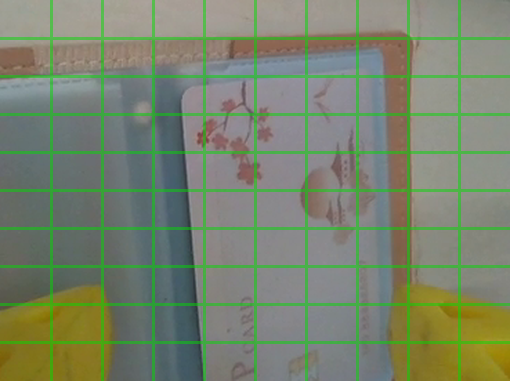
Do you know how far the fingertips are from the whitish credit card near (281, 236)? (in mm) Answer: About 40 mm.
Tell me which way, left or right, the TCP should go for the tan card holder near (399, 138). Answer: Right.
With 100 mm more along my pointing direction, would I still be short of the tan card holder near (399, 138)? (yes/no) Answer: No.
